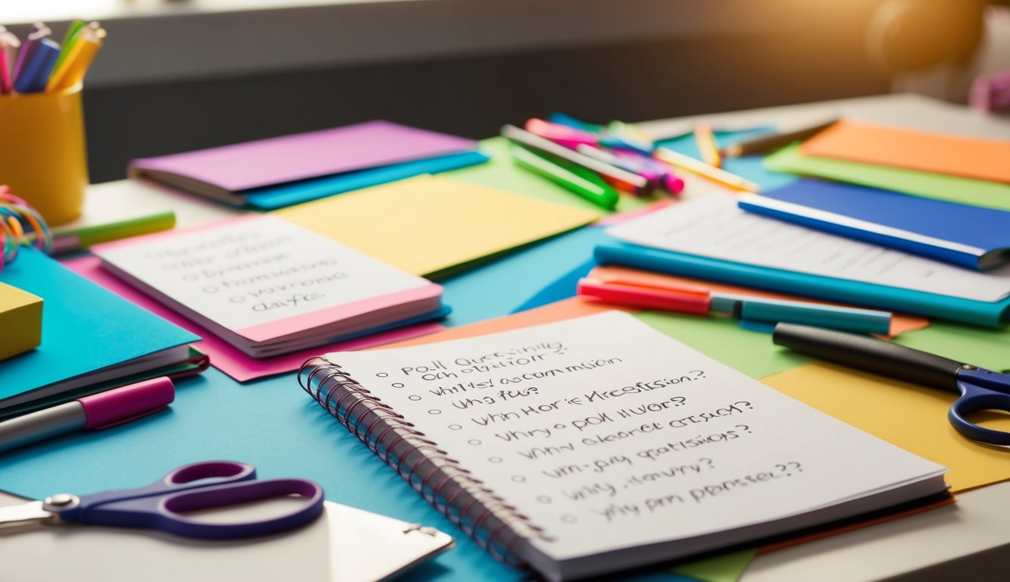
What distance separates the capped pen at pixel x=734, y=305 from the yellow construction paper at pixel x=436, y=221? 18.0 centimeters
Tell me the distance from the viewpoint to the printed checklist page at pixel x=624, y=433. 54.0 centimeters
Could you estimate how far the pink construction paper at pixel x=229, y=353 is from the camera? 62.2 centimeters
